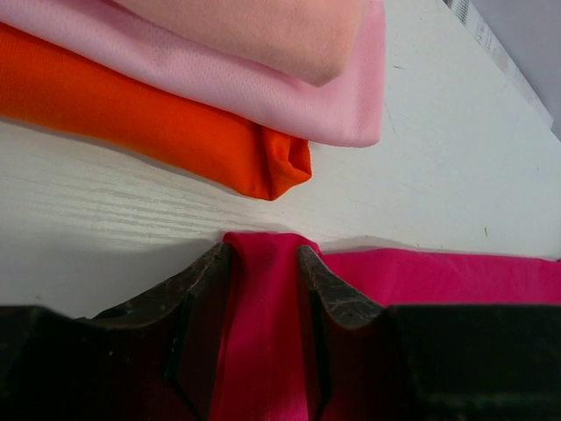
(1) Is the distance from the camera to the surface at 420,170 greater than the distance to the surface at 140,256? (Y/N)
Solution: Y.
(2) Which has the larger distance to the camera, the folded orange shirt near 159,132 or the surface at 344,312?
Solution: The folded orange shirt near 159,132.
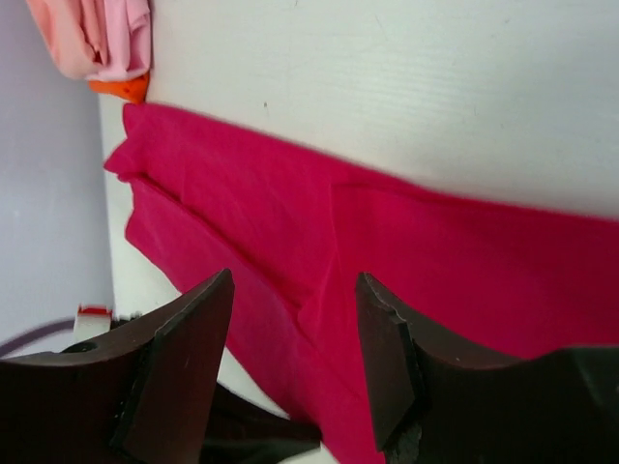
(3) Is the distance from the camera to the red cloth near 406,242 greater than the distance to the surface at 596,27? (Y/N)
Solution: Y.
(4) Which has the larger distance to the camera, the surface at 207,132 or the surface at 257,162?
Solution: The surface at 207,132.
